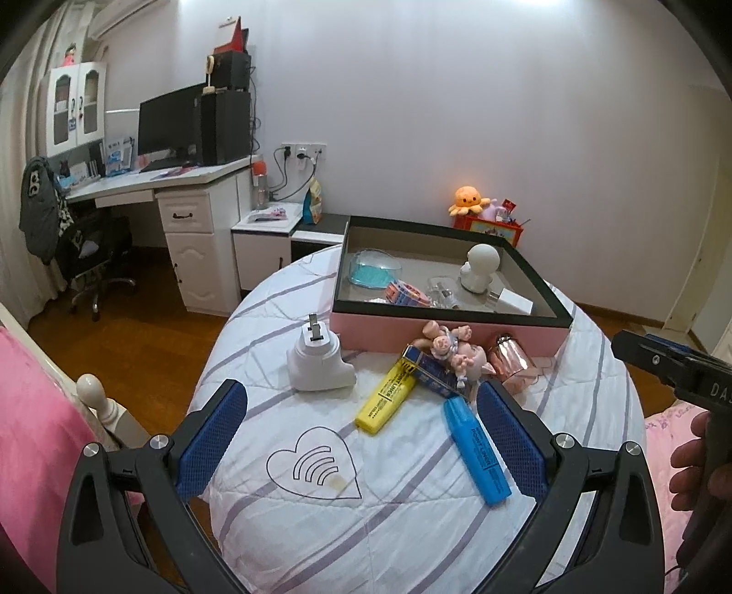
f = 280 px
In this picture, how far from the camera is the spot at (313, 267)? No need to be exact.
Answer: 0.41 meters
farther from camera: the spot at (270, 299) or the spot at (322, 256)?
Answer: the spot at (322, 256)
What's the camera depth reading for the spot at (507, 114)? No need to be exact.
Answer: 1.09 meters
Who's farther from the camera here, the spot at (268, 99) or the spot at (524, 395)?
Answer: the spot at (268, 99)
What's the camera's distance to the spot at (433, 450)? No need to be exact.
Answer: 0.20 meters
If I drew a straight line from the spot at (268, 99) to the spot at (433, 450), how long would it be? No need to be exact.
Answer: 1.63 meters
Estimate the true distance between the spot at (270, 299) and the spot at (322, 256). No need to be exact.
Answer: 0.13 meters
